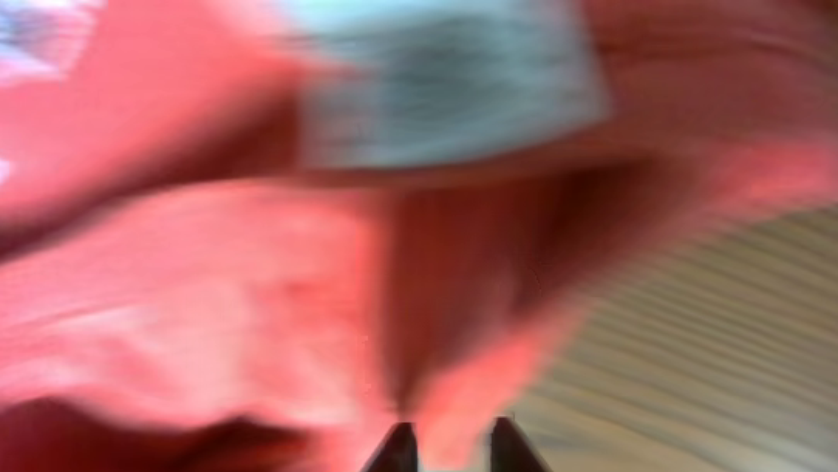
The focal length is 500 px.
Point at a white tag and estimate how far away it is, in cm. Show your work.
Location: (473, 84)
Endpoints: (327, 83), (600, 83)
Size in pixels = 600 - 327 = 273 px
True size: about 6.5 cm
Depth = focal length * true size / size in pixels = 500 * 6.5 / 273 = 11.9 cm
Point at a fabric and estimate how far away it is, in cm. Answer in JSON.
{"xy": [232, 304], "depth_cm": 14.4}
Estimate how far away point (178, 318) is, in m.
0.147
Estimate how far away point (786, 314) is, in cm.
16.0
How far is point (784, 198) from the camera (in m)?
0.137
